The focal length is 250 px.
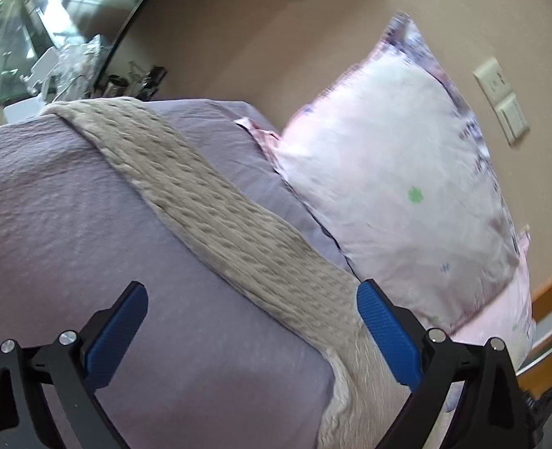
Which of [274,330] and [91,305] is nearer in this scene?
[91,305]

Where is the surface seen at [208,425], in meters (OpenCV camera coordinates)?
(-0.036, 0.118, 0.109)

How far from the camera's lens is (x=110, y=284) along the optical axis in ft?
0.381

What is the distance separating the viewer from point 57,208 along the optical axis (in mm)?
106

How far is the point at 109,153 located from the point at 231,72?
43.1cm

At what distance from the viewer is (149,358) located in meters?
0.111

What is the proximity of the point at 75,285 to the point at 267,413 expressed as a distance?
0.148 meters

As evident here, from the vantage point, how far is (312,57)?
1.370 ft

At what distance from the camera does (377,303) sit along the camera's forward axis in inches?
3.66

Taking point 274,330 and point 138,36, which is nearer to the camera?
point 274,330

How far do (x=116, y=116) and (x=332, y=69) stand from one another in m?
0.410

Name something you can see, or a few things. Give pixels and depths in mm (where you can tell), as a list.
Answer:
- pale wall switch plate (502,97)
- beige cable-knit sweater (214,208)
- tan wall (255,27): 414 mm
- lavender bed sheet (29,212)

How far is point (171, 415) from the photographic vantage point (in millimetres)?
99

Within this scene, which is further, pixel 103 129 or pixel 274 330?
pixel 274 330

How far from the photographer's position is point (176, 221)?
17.2 centimetres

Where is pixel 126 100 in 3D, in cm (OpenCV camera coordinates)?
(-13.9, -11.7, 18.9)

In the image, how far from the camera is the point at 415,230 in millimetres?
322

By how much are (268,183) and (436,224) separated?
251 millimetres
